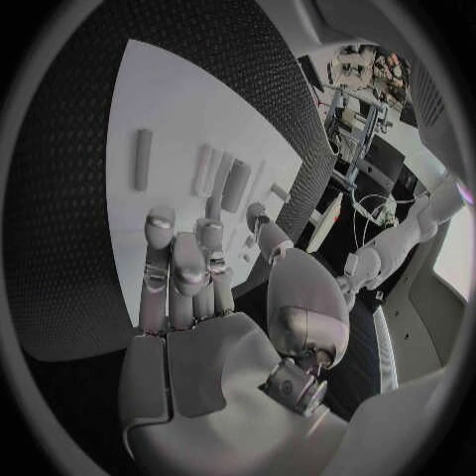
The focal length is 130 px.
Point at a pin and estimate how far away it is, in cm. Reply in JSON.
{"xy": [143, 160], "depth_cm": 10.2}
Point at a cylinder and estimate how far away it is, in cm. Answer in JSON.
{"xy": [237, 184], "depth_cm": 17.8}
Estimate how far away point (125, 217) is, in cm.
12.8
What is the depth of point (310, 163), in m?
0.35
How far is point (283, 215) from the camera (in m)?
0.41
